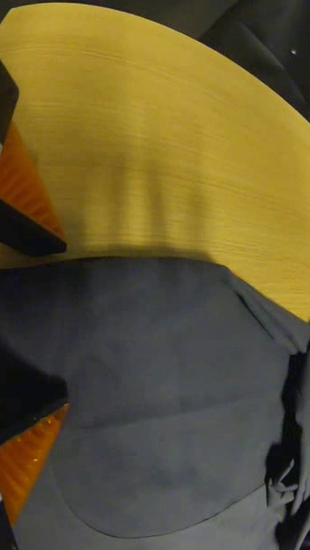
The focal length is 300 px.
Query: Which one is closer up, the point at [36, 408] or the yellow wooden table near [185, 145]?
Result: the point at [36, 408]
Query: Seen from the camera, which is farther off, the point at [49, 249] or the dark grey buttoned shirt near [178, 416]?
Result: the dark grey buttoned shirt near [178, 416]
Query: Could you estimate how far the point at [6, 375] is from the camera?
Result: 12.1 centimetres
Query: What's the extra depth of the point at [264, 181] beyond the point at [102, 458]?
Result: 13.1 centimetres
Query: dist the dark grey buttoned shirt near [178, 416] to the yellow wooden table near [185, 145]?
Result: 20.1 centimetres
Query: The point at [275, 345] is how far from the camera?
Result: 23.0 centimetres
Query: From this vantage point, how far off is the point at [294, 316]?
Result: 24.8 centimetres
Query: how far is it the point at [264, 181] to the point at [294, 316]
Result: 14.1 centimetres
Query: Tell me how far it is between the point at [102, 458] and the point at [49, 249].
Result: 11.9 centimetres
